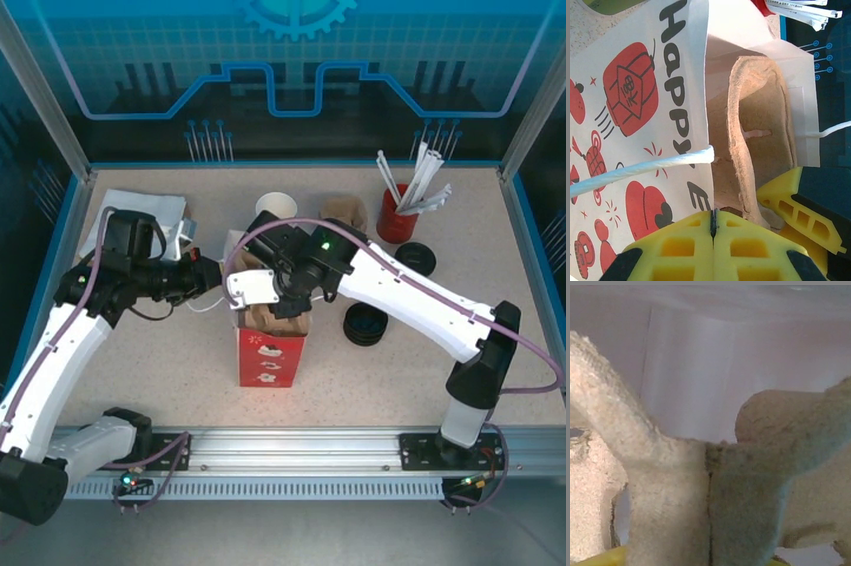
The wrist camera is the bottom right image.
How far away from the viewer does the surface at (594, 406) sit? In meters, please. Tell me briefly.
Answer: From the lens, the surface at (594, 406) is about 0.060 meters away.
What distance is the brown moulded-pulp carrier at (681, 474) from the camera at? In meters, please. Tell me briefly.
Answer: The distance from the camera to the brown moulded-pulp carrier at (681, 474) is 0.062 meters.
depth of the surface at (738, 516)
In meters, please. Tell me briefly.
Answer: Relative to the camera, the surface at (738, 516) sits at a depth of 0.064 meters.
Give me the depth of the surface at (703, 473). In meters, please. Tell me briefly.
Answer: The distance between the lens and the surface at (703, 473) is 0.062 meters.
